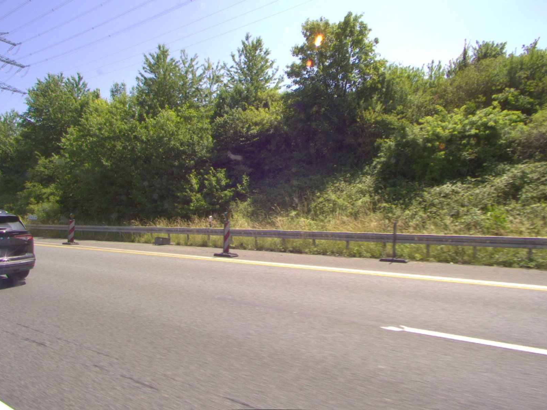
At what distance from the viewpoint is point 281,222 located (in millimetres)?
14212

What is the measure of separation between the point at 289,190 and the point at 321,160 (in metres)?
3.74

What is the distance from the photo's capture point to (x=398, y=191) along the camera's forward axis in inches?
600

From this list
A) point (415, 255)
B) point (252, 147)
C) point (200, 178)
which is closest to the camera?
point (415, 255)

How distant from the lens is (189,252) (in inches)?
496

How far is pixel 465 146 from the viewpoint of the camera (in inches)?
615

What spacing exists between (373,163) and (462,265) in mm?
10040

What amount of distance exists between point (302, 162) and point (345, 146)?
331 cm

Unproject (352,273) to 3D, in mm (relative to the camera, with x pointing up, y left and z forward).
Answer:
(-1638, -1974, 8353)

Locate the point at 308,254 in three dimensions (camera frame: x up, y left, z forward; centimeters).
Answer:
(-175, -127, 1238)

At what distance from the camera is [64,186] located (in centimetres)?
2614

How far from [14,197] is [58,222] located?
13041mm

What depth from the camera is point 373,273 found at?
8361 mm

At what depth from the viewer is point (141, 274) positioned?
26.6 ft

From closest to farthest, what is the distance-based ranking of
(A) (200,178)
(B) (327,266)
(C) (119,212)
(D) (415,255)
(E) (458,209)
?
(B) (327,266)
(D) (415,255)
(E) (458,209)
(A) (200,178)
(C) (119,212)

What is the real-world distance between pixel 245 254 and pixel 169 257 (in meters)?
2.68

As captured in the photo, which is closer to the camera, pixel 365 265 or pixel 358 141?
pixel 365 265

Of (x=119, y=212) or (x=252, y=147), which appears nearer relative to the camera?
(x=252, y=147)

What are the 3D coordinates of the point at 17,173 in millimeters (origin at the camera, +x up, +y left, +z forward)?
(3499, 29419, 38141)

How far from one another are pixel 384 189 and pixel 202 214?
33.4ft

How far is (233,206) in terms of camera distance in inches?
767

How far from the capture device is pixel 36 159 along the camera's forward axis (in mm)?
35786

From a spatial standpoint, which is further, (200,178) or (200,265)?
(200,178)
